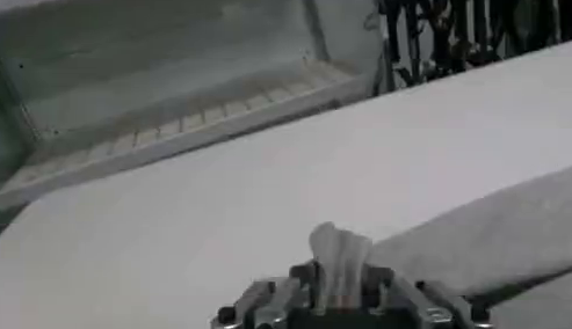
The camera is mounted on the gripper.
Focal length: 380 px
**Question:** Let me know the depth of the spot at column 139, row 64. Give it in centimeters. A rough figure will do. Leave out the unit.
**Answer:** 119

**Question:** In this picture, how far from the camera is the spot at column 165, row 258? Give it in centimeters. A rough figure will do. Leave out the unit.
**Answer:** 36

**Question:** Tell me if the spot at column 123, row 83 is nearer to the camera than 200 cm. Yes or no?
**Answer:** Yes

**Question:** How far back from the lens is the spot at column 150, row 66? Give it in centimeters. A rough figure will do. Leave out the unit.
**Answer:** 120

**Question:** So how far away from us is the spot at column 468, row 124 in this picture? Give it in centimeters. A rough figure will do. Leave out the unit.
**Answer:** 46

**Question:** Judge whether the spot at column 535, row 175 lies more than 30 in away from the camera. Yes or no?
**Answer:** No

